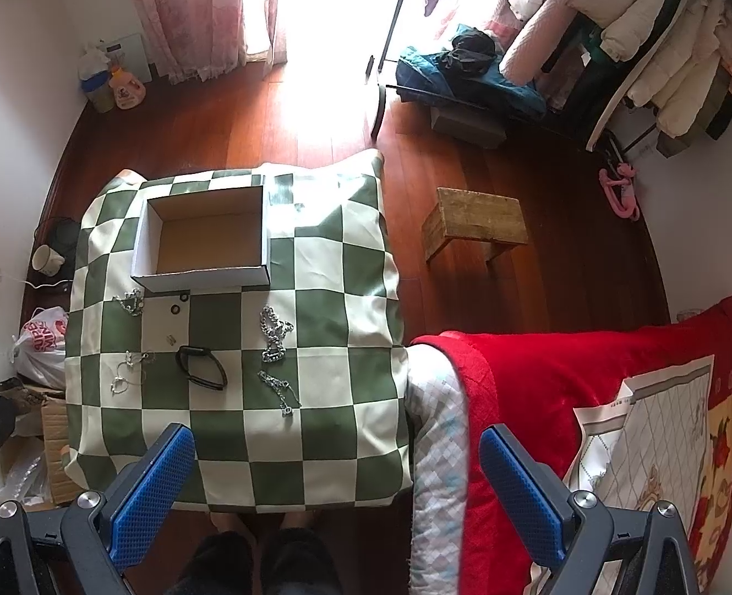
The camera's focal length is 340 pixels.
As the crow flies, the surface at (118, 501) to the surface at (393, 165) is 1.22 meters.
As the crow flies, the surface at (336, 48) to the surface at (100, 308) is 1.58 meters.
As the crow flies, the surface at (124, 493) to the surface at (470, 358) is 0.49 meters.
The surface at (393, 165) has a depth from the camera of 1.15 meters.
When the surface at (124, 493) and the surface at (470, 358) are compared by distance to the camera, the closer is the surface at (124, 493).
